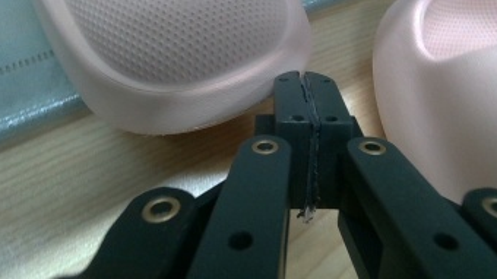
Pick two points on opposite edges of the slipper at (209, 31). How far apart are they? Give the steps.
Physical size ≈ 8.6 cm
Endpoints: (46, 31), (309, 31)
Size in pixels = 309 - 46 = 263 px
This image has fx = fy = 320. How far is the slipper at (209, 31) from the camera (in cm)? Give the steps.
Depth = focal length * physical size / size in pixels = 320 * 8.6 / 263 = 10.5 cm
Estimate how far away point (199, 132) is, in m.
0.126
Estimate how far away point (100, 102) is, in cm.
10.0
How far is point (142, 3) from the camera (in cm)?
9.9
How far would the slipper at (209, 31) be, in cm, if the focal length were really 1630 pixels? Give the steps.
Depth = focal length * physical size / size in pixels = 1630 * 8.6 / 263 = 53.3 cm
